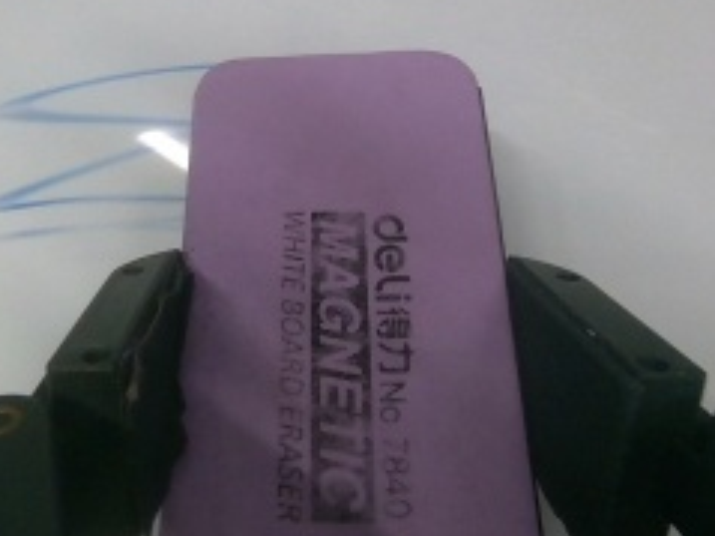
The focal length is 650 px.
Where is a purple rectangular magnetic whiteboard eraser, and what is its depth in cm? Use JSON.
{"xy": [351, 513], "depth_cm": 8.1}
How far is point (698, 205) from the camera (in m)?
0.131
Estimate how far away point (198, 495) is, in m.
0.084
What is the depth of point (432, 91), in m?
0.107
